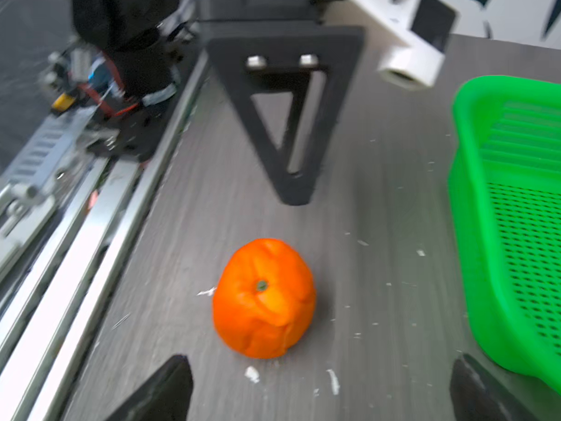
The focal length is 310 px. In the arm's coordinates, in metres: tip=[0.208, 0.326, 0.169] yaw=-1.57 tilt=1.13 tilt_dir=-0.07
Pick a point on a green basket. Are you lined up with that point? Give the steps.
Green basket: pixel (475, 201)
Where the gripper would land if lowered vertically: (294, 414)
Gap right in the image ≈ 0.111 m
Gap up in the image ≈ 0.110 m
Image right, in the arm's axes = (cos(yaw), sin(yaw)) = (cos(-1.57), sin(-1.57)) = (0.001, -1.000)
Image up, in the arm's axes = (-sin(yaw), cos(yaw)) = (1.000, 0.001)
Move = gap right × image right + gap up × image up = 0.111 × (0.001, -1.000) + 0.110 × (1.000, 0.001) = (0.110, -0.111) m
New position = tip + move = (0.208, 0.326) + (0.110, -0.111) = (0.318, 0.215) m
Length of the move = √(0.110² + (-0.111)²) = 0.156 m
Lined up (within 0.02 m)? 0.156 ≥ 0.02, so no
